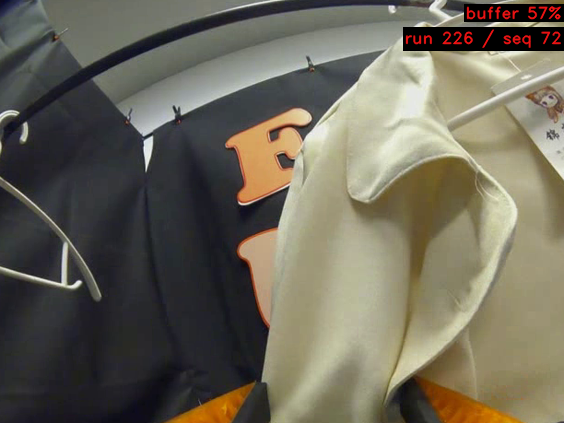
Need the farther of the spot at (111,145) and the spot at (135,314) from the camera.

the spot at (111,145)

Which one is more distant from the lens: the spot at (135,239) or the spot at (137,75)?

the spot at (137,75)

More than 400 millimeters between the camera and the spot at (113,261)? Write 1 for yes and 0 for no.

1

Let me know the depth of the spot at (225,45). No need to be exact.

~1684 millimeters

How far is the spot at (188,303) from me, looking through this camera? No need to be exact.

~753 millimeters

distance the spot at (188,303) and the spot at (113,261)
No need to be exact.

~248 millimeters

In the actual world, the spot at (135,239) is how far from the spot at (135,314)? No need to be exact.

~268 millimeters

